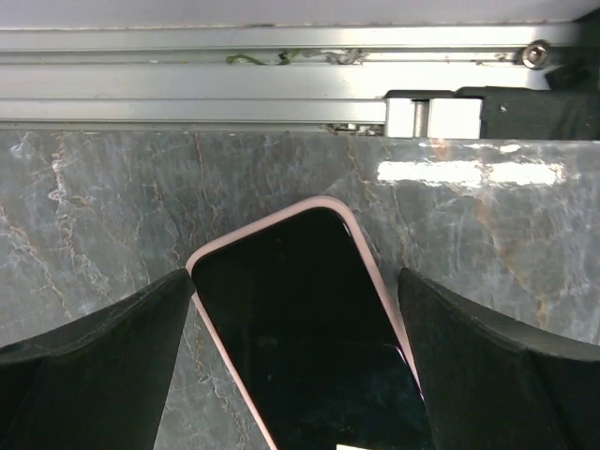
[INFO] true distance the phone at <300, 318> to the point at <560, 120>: 0.135m
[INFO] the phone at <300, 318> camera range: 0.151m
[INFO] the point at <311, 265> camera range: 0.146m
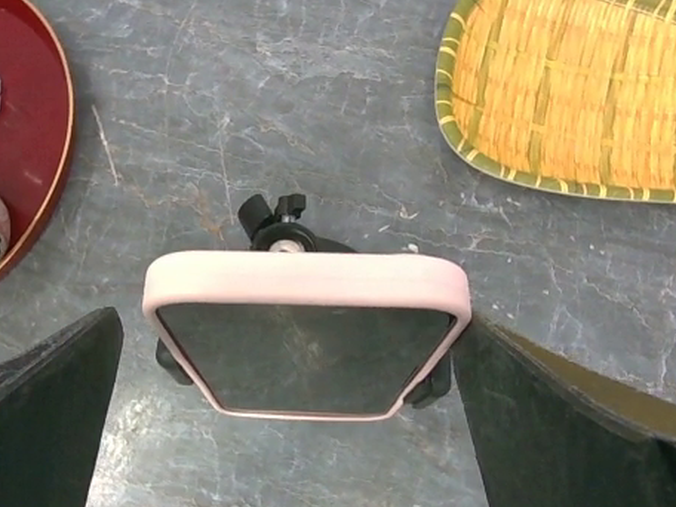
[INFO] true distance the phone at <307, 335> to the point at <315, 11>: 0.355m
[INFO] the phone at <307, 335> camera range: 0.154m
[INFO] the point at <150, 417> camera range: 0.357m
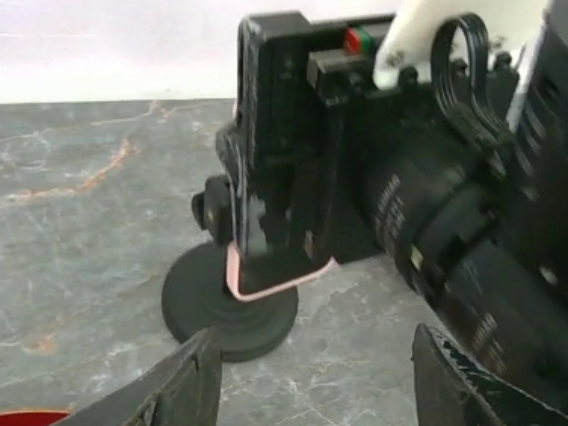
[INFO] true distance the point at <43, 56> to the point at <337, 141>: 0.494m
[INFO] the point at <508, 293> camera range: 0.157m
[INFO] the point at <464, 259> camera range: 0.172m
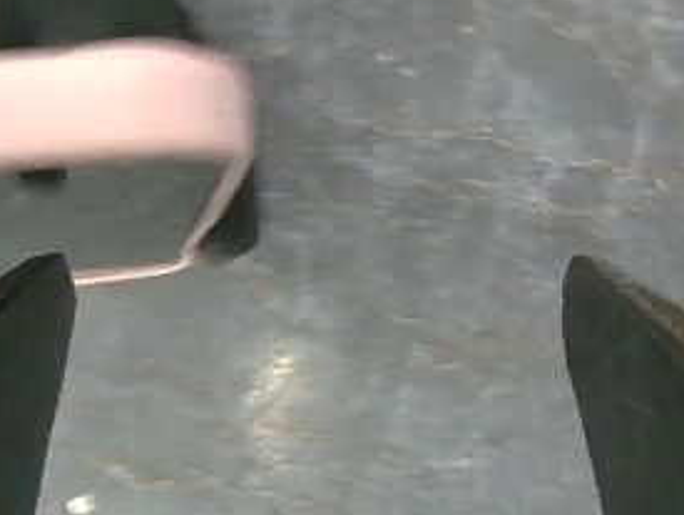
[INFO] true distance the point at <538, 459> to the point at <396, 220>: 0.104m
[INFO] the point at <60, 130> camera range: 0.102m
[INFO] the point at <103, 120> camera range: 0.103m
